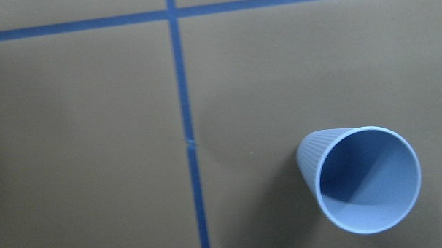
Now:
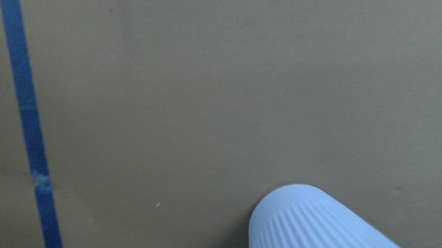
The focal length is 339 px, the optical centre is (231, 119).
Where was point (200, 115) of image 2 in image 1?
[271, 102]
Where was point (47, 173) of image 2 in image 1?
[193, 139]
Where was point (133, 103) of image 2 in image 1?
[237, 98]
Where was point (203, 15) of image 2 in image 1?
[270, 52]
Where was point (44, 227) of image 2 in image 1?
[191, 170]
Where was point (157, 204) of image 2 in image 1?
[251, 153]
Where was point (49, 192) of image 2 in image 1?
[194, 149]
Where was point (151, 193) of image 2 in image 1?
[247, 147]
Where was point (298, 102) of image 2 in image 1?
[321, 92]
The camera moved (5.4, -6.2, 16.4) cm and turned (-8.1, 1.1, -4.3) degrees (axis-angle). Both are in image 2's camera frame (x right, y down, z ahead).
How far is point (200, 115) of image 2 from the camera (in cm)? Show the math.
In image 1: (271, 102)
Lens distortion: small
With the camera's turn undone = (271, 102) rotated by (8.1, -1.1, 4.3) degrees = (268, 56)
Disparity in x = 268 - 200 = 68 px
Pixels from centre = 268 - 231 = 37 px
Depth = (focal length × move right - pixels from centre × move ahead) / disparity = (339 × 5.4 - 37 × 16.4) / 68 = (1830.6 - 606.8) / 68 = 1223.8 / 68 = 18.0 cm
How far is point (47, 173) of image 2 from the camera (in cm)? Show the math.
In image 1: (193, 139)
Lens distortion: small
With the camera's turn undone = (193, 139) rotated by (8.1, -1.1, 4.3) degrees = (187, 88)
Disparity in x = 187 - 47 = 140 px
Pixels from centre = 187 - 231 = -44 px
Depth = (focal length × move right - pixels from centre × move ahead) / disparity = (339 × 5.4 - (-44) × 16.4) / 140 = (1830.6 - (-721.6)) / 140 = 2552.2 / 140 = 18.2 cm
